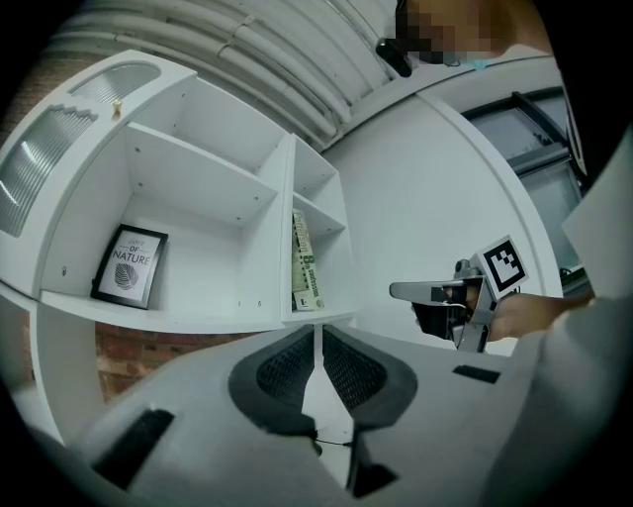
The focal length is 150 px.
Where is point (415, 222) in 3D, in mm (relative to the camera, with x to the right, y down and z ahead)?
(498, -154, 675)

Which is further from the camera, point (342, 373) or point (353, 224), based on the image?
point (353, 224)

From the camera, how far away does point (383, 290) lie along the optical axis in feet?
2.37

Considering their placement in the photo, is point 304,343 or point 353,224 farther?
point 353,224

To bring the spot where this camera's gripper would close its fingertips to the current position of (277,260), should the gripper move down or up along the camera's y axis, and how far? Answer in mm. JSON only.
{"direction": "up", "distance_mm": 36}

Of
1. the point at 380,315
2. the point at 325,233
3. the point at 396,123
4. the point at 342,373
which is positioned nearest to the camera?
the point at 342,373

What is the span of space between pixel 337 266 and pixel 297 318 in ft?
0.96

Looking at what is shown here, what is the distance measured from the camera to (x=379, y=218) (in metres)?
0.83

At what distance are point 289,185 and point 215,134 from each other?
418 mm

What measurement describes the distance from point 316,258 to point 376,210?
0.51 metres

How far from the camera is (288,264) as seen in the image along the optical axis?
0.30 m

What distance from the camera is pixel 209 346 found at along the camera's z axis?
0.36 m

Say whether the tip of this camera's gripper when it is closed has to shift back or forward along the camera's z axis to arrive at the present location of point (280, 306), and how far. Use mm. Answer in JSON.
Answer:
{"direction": "forward", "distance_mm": 159}

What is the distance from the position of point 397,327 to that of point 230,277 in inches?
29.10

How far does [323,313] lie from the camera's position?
0.34 m

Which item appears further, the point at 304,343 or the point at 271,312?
the point at 271,312

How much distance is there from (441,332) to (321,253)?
1.577 ft

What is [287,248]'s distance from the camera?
31.1 centimetres

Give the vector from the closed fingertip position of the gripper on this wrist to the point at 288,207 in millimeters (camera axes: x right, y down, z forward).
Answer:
(-80, -162, 236)

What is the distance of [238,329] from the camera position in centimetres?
21.0

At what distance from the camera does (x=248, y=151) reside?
1.686 feet

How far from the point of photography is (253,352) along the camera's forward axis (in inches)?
2.60

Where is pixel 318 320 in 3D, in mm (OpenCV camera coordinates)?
(2, 157, 329)

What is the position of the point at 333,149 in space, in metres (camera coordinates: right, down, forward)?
(0.153, -1.013, 1.287)

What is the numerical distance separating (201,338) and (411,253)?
0.91 meters

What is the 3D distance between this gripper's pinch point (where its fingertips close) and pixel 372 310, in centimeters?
73.0

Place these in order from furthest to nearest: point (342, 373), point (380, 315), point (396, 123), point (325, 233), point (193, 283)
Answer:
point (396, 123) > point (380, 315) > point (325, 233) > point (193, 283) > point (342, 373)
